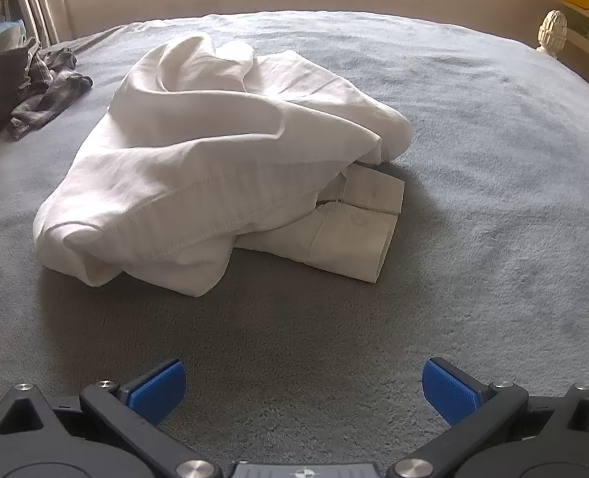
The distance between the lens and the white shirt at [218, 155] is 21 cm.
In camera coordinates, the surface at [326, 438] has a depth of 17 cm.
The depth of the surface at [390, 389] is 19 cm.
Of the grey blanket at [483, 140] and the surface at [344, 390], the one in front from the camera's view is the surface at [344, 390].
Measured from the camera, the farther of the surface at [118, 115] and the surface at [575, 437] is the surface at [118, 115].
